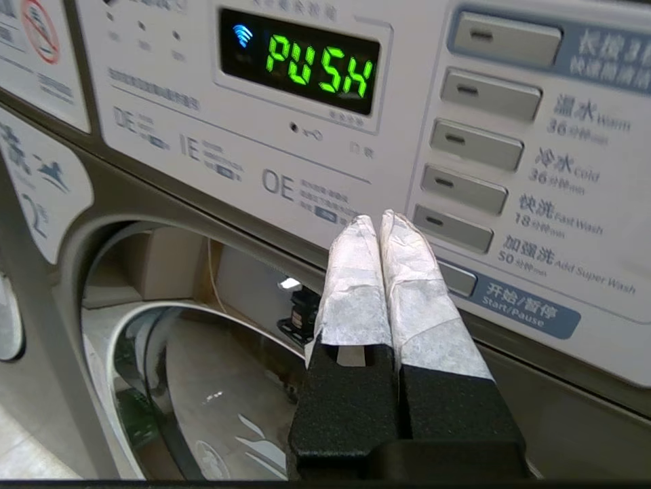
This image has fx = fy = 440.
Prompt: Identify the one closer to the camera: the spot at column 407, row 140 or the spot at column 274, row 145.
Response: The spot at column 407, row 140.

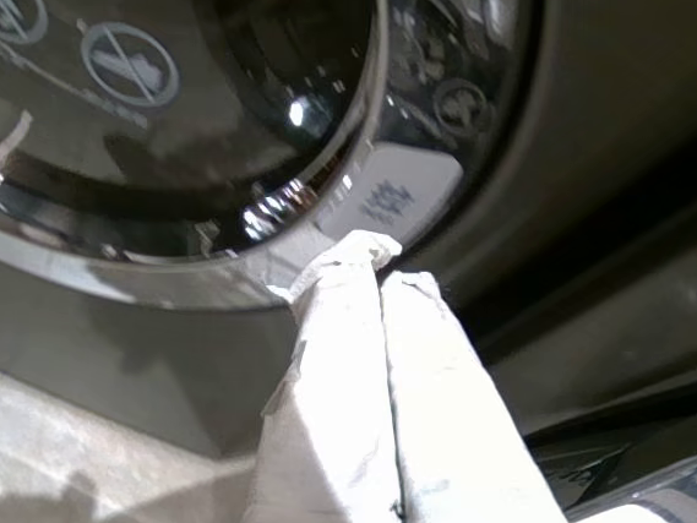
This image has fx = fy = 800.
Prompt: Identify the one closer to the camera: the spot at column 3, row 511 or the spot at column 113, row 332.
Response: The spot at column 113, row 332.

